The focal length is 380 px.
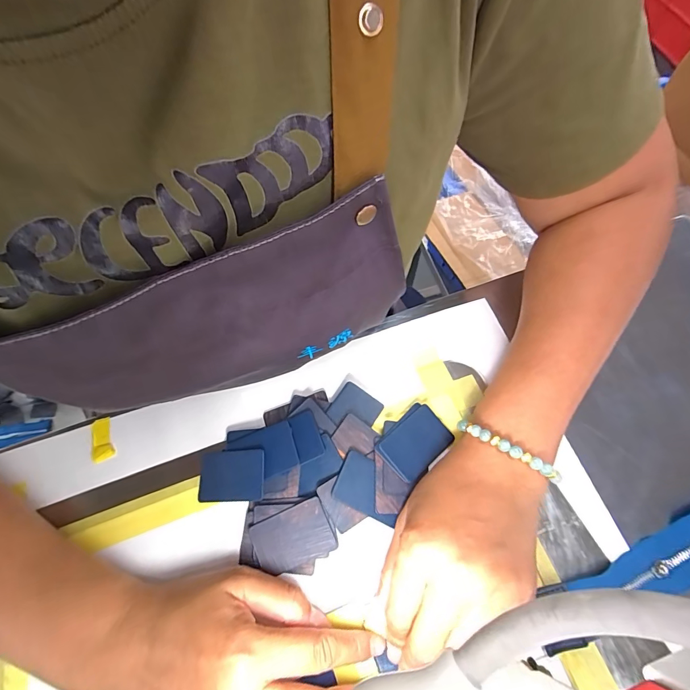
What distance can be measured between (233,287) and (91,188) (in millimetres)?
70

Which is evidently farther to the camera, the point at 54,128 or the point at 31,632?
the point at 31,632

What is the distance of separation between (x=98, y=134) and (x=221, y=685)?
25.0 centimetres

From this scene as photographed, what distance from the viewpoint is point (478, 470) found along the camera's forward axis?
227 millimetres

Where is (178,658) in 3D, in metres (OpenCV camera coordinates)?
(-0.087, 0.164, 0.197)

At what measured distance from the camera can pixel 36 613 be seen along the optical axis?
20.5cm

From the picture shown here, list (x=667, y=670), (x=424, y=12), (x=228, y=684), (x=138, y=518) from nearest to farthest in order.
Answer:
1. (x=667, y=670)
2. (x=424, y=12)
3. (x=228, y=684)
4. (x=138, y=518)

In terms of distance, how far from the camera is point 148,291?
0.173m

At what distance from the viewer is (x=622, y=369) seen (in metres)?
0.309

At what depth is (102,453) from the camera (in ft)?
0.952

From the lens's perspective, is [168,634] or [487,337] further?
[487,337]

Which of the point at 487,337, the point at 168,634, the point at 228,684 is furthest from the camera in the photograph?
the point at 487,337

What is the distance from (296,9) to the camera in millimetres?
146

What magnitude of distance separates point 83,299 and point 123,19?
11.4 centimetres

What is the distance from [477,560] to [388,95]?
227mm

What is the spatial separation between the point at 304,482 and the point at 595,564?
200 millimetres

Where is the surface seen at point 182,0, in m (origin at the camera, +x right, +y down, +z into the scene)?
(-0.055, -0.117, 0.128)

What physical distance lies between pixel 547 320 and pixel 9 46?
0.288 m

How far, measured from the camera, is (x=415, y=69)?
174mm

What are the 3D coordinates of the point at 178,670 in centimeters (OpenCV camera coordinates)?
(-8.6, 16.8, 19.4)

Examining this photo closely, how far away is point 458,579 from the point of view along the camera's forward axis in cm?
18.9

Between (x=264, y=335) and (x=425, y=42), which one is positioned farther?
(x=264, y=335)

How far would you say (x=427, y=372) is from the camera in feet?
1.011
